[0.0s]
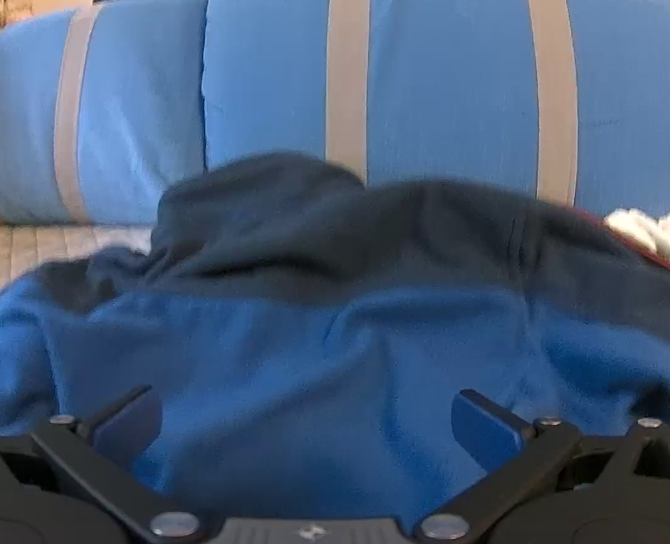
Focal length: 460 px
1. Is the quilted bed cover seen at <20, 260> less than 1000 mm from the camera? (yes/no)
Yes
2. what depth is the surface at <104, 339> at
292 mm
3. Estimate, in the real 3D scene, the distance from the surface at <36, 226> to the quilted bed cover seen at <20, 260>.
93 mm
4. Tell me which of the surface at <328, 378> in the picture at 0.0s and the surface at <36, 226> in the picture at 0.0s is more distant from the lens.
The surface at <36, 226> in the picture at 0.0s
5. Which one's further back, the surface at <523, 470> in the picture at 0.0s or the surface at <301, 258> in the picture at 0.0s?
The surface at <301, 258> in the picture at 0.0s
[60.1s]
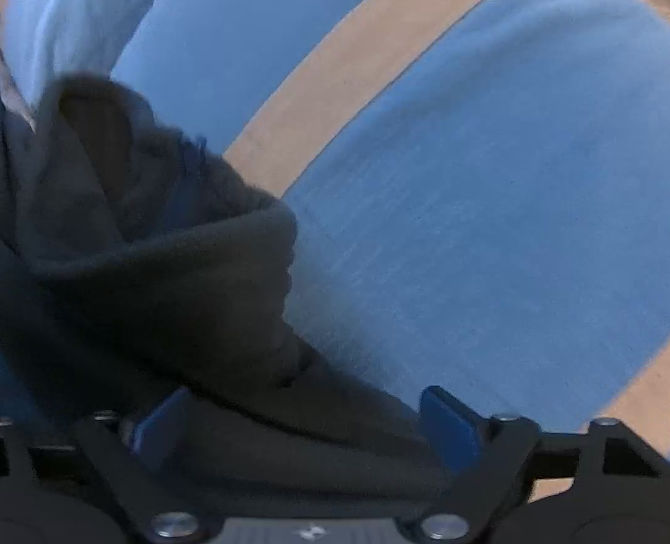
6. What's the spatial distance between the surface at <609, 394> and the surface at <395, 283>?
104 mm
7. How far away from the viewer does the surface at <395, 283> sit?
194 mm
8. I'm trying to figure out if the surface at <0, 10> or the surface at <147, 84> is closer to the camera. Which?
The surface at <147, 84>
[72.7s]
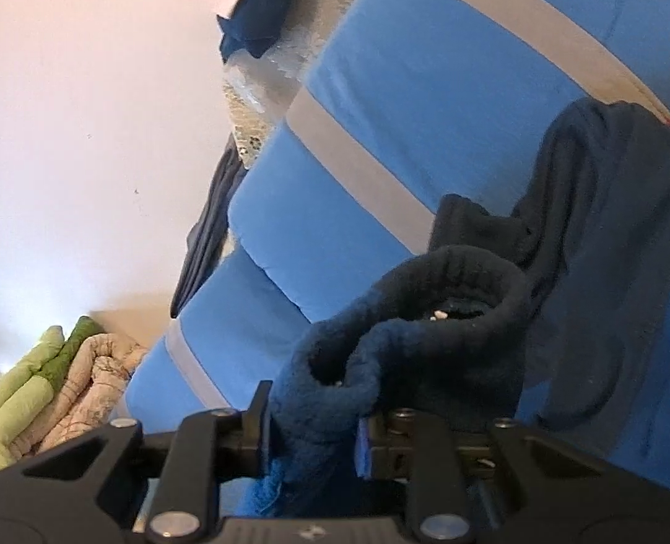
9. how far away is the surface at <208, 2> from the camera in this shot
671 mm
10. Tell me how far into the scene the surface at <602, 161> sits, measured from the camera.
281 mm
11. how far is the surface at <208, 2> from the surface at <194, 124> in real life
236 mm
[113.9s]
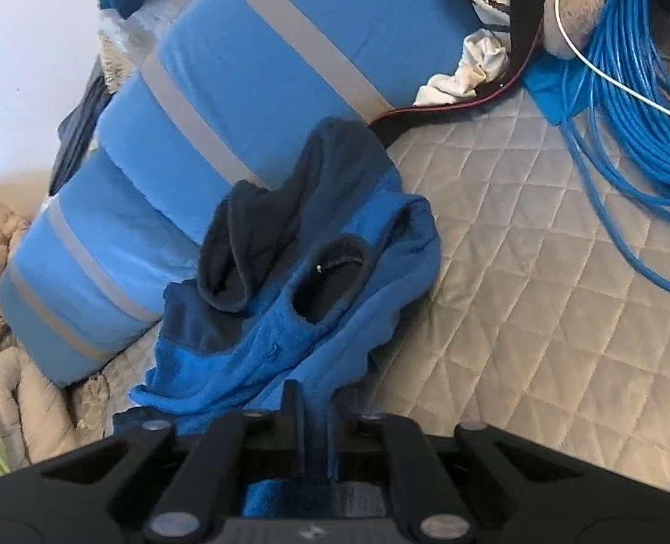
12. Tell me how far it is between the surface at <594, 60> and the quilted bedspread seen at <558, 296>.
233 mm
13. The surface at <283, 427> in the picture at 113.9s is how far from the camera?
97 mm
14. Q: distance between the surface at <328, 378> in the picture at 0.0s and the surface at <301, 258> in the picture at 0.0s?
99 mm
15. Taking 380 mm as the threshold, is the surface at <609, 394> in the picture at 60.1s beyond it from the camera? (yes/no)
No
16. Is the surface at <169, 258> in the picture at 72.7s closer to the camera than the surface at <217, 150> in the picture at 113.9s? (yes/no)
No
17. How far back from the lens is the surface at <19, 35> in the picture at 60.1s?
312 mm
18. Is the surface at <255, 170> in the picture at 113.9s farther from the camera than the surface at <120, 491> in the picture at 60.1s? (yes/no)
Yes
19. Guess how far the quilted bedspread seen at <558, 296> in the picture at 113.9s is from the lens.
333 mm
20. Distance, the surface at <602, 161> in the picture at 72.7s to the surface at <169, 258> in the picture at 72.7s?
891 mm
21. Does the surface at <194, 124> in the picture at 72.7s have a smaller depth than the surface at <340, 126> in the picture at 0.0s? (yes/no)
No
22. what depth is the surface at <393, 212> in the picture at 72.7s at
429 mm
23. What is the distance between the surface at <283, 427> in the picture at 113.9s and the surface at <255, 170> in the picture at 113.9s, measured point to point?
594 mm
